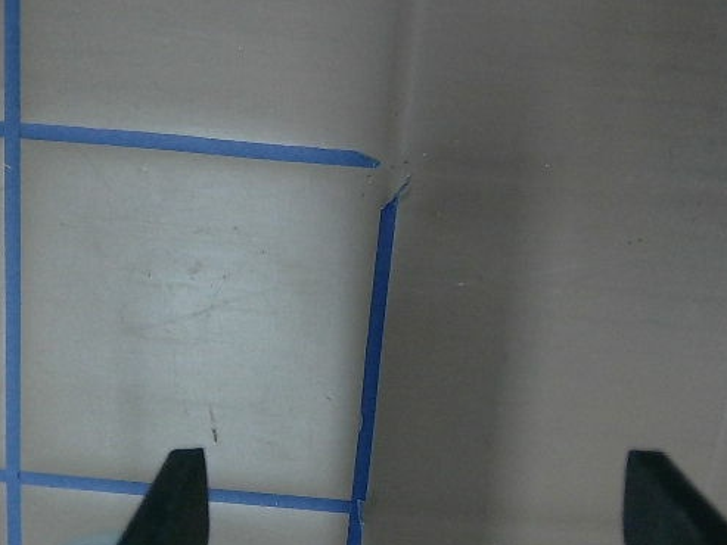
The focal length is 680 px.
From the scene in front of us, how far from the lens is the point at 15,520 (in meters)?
0.467

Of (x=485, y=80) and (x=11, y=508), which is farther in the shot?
(x=11, y=508)

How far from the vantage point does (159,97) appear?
1.355 ft

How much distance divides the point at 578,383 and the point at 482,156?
162 millimetres

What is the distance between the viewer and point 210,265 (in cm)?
43.4

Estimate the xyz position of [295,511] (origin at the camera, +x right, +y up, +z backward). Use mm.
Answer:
(-46, -163, -469)

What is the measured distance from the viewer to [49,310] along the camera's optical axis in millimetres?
438

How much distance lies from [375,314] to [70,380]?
0.205 m

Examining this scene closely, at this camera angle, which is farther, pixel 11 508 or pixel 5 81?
pixel 11 508

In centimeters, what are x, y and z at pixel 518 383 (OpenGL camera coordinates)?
(10.1, -7.3, -45.5)

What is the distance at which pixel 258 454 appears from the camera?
0.460m

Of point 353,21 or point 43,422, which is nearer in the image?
point 353,21

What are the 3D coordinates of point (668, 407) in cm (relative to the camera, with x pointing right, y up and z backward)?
(20.1, -8.9, -46.0)

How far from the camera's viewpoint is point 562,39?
1.352 ft

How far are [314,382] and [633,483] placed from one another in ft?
1.051

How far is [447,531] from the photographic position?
18.68 inches

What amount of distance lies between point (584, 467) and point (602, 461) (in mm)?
12

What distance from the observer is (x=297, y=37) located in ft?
1.338

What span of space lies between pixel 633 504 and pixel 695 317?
343mm

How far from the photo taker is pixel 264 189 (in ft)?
1.396

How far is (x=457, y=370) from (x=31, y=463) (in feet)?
0.959
